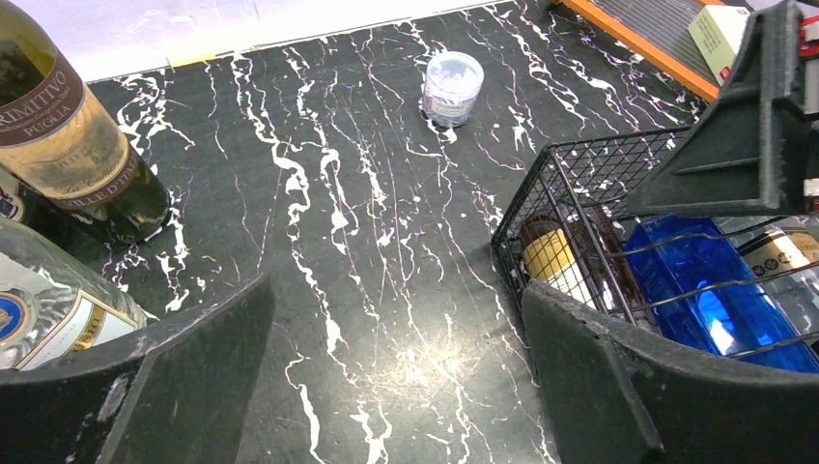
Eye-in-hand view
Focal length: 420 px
What lateral correction lines the TCP up with the dark bottle at x=67, y=150?

left: 212 mm

Left or right: where is the blue bottle at x=723, y=321 relative to the jaws?

right

How much reach is still needed along the approach axis to get level with the blue bottle at x=723, y=321?

69 mm

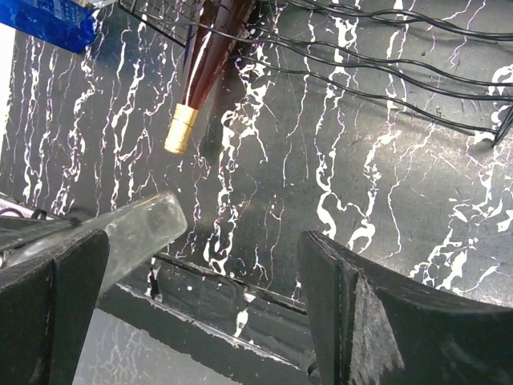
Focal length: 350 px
How much reach is still needed along the approach axis to get level with the wine bottle at x=204, y=66?

311 mm

